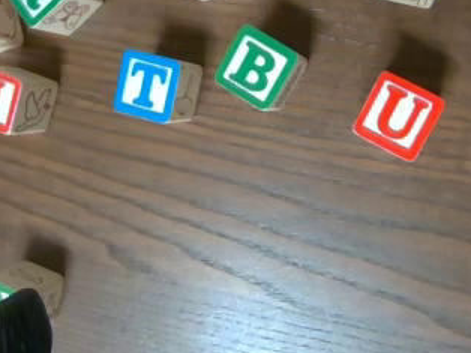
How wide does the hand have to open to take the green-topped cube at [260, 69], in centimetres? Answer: 3.3
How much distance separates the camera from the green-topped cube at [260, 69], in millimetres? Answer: 219
